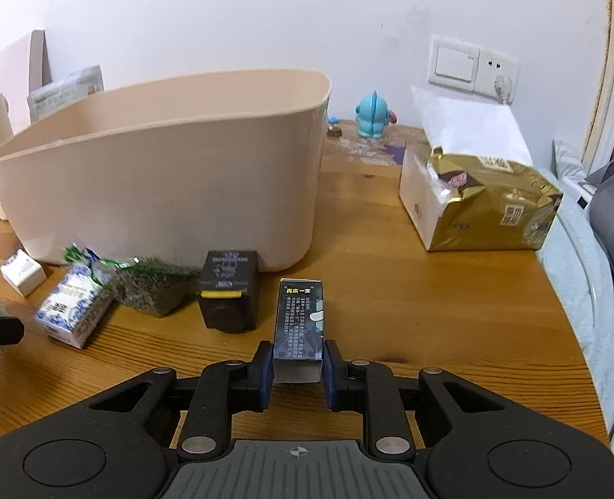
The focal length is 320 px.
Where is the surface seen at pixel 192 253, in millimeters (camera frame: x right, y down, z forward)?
(-76, 2, 210)

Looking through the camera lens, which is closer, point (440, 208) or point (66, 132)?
point (440, 208)

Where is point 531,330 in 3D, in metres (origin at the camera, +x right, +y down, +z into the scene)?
(0.166, 0.055, 0.196)

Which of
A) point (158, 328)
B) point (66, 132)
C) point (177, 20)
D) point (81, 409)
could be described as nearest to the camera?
point (81, 409)

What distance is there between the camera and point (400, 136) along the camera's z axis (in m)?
0.493

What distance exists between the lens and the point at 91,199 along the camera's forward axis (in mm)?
177

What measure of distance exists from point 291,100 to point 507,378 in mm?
314

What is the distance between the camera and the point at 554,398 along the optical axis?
5.93 inches

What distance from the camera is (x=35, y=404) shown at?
0.139 metres

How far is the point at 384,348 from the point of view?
0.189 meters

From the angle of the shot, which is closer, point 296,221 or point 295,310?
point 295,310

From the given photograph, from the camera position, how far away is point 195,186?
0.575 feet

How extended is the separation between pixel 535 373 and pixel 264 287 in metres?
0.198

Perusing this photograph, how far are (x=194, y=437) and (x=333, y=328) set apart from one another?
15.0 centimetres

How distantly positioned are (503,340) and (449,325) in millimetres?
42

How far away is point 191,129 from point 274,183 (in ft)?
0.179

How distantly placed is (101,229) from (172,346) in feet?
0.314

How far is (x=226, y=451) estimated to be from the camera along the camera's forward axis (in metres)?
0.053

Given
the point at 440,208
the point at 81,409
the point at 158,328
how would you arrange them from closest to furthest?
the point at 81,409, the point at 158,328, the point at 440,208

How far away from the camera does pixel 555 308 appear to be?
0.211 metres

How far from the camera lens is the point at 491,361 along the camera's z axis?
0.178m

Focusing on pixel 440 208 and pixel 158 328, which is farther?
pixel 440 208

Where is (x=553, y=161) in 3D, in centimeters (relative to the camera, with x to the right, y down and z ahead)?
(51.9, -19.6, 53.5)
